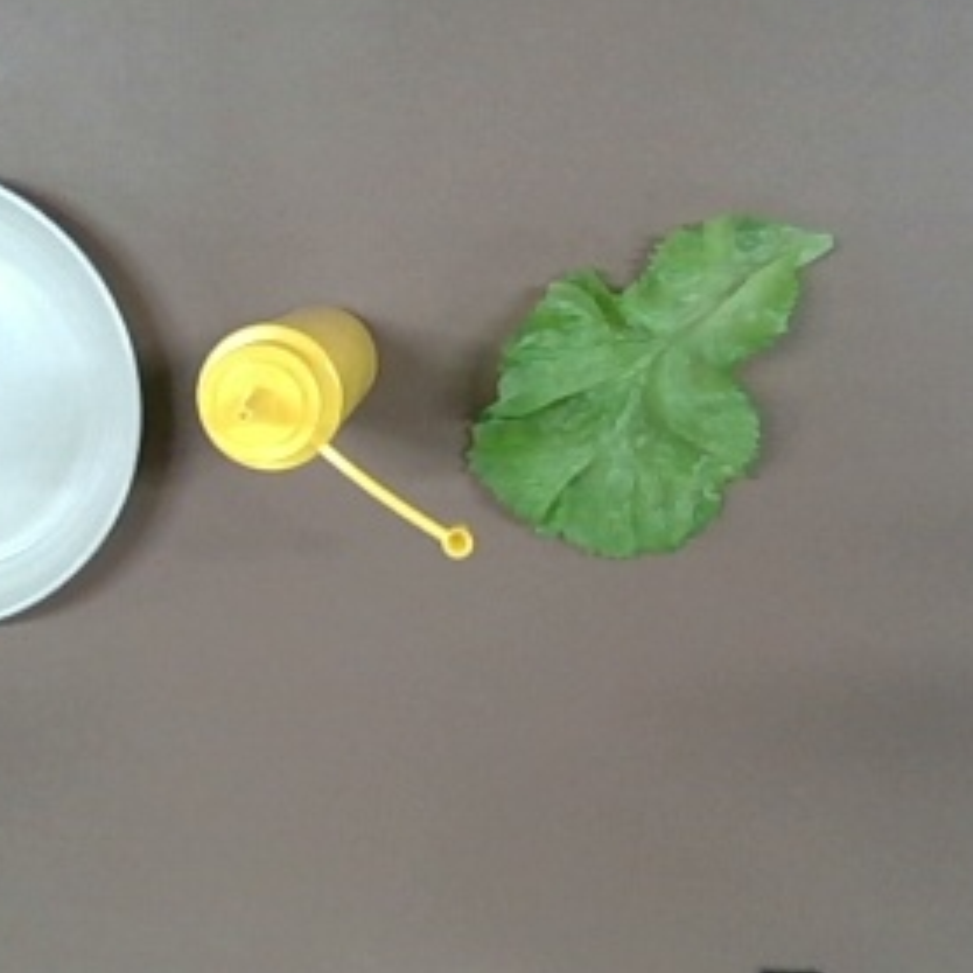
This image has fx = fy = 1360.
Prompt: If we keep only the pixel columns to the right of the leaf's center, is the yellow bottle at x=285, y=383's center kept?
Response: No.

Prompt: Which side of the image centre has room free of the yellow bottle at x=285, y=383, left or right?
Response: Right.

